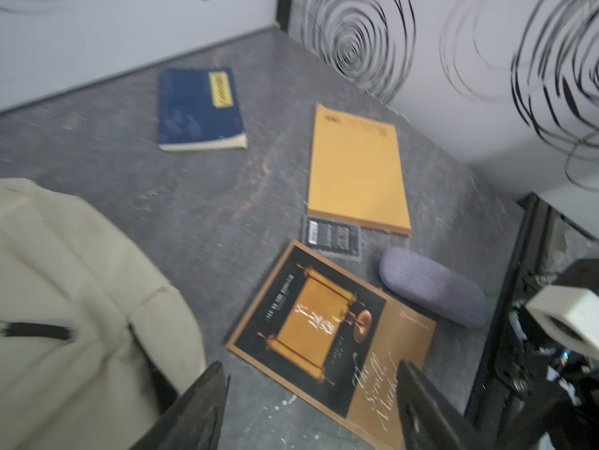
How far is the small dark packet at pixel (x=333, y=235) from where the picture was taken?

367 mm

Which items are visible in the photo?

The photo shows a book with a scroll on its cover, a yellow book or pad, a blue book, a rounded purple case, a small dark rectangular item, a beige fabric item, cables and part of a gripper.

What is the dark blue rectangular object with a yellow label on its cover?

It appears to be a book or notebook.

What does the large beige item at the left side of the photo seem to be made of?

Fabric, possibly canvas.

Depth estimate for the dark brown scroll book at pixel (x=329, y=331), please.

297 mm

